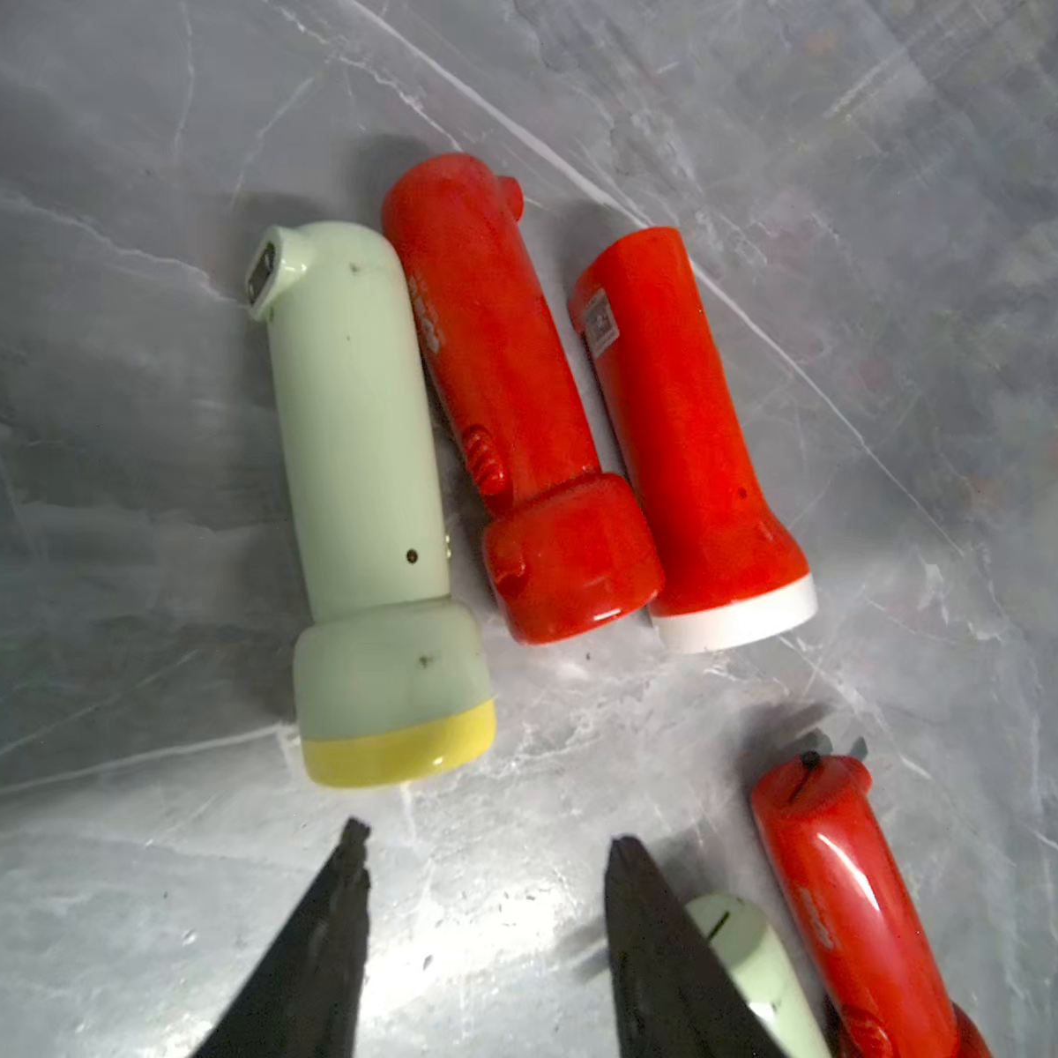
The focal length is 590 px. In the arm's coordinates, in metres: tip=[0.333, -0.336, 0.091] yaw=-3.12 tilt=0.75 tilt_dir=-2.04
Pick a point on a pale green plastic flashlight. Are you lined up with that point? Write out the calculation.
Pale green plastic flashlight: at (388, 663)
Where the gripper would land if it went straight down: (388, 776)
Offset right in the image ≈ -0.011 m
Offset up in the image ≈ 0.029 m
Image right, in the arm's axes = (cos(yaw), sin(yaw)) = (cos(-3.12), sin(-3.12)) = (-1.000, -0.022)
Image up, in the arm's axes = (-sin(yaw), cos(yaw)) = (0.022, -1.000)
Move = offset right × image right + offset up × image up = -0.011 × (-1.000, -0.022) + 0.029 × (0.022, -1.000) = (0.012, -0.029) m
Goal = tip + move = (0.333, -0.336) + (0.012, -0.029) = (0.345, -0.365) m
Distance to move = √(0.012² + (-0.029)²) = 0.031 m
Lined up (within 0.02 m)? 0.031 ≥ 0.02, so no
